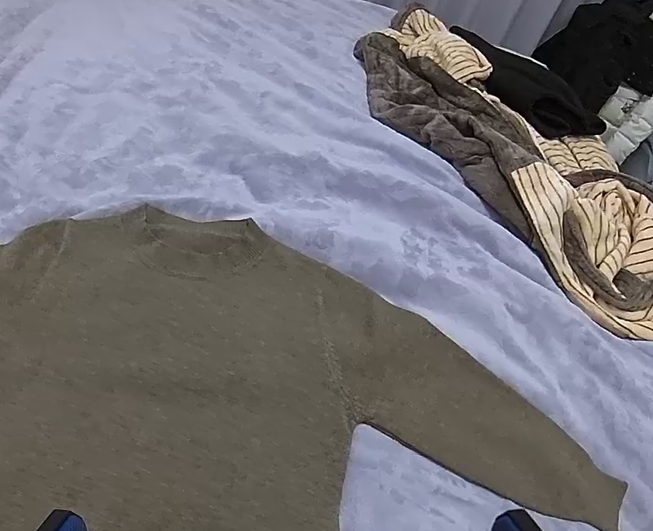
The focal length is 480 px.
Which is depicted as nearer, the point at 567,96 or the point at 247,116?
the point at 247,116

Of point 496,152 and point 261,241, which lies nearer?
point 261,241

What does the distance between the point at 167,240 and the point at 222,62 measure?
0.490m

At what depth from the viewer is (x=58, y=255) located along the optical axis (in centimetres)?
51.6

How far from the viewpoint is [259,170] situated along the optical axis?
2.209ft

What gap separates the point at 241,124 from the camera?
28.88 inches

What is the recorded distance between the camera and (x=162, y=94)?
76.7cm

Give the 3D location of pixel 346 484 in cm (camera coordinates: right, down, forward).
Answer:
(2.2, 21.2, 43.1)

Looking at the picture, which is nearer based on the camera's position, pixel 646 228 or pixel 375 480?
pixel 375 480

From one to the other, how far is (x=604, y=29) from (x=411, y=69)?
1.047 metres

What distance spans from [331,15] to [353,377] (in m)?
1.011

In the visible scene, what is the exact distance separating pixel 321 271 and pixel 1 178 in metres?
0.485

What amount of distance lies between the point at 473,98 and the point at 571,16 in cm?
121.4

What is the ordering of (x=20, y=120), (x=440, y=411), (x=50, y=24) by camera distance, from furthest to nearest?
(x=50, y=24) → (x=20, y=120) → (x=440, y=411)

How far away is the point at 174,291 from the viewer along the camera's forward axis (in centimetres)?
51.6

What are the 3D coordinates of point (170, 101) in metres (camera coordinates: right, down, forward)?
(-0.256, -0.293, 0.757)

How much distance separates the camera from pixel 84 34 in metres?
0.877

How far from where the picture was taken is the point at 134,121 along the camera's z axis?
2.322 ft

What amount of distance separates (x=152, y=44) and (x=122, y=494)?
868 mm

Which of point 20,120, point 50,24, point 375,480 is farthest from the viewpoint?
point 50,24

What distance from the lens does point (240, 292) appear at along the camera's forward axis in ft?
1.758

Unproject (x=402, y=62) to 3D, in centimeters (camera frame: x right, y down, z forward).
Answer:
(16.9, -45.0, 97.0)

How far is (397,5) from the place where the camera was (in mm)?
1557
